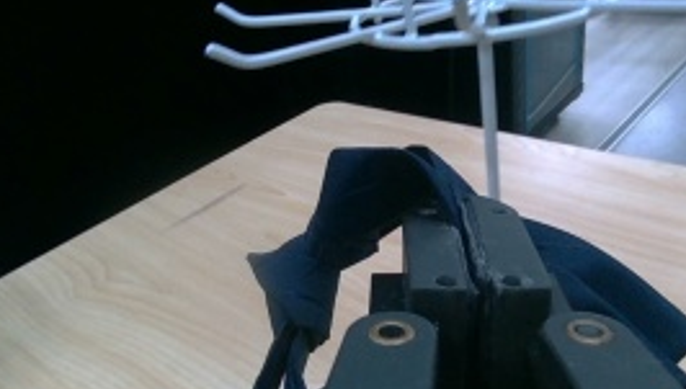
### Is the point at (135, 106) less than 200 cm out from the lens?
Yes.

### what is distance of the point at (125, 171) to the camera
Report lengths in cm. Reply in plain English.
From the viewpoint of this photo, the point at (125, 171) is 117.9 cm away.

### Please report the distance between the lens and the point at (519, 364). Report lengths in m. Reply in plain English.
In this image, the depth of the point at (519, 364) is roughly 0.076 m.

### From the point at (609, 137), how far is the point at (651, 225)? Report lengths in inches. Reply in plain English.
The segment joining the point at (609, 137) and the point at (651, 225) has a length of 60.5 in.

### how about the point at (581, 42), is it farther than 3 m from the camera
No.

